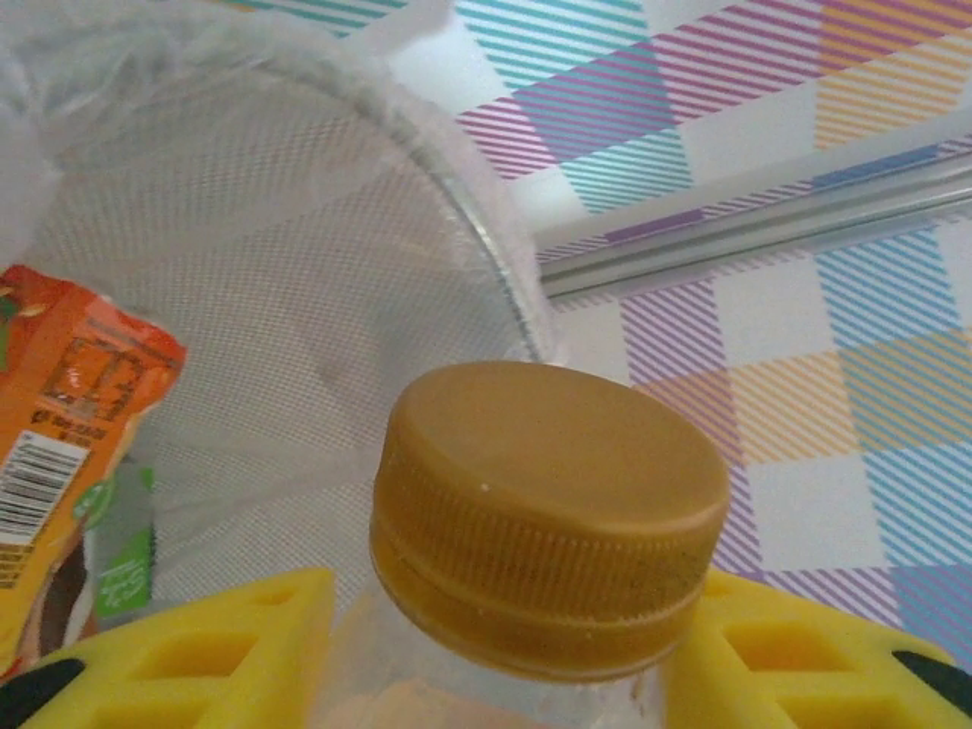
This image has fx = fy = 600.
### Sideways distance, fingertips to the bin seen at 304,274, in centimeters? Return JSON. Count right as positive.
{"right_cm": -6.8}

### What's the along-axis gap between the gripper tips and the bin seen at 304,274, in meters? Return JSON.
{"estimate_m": 0.157}

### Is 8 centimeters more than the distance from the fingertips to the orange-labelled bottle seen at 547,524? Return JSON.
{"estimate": true}

